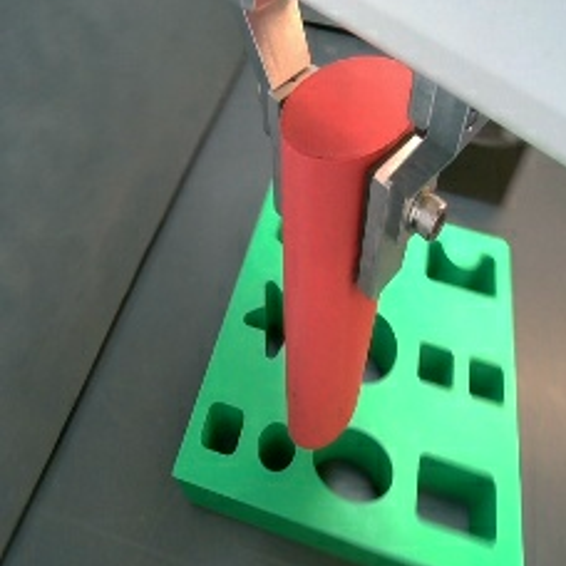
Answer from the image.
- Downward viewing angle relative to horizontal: 51°
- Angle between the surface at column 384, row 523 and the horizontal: 1°
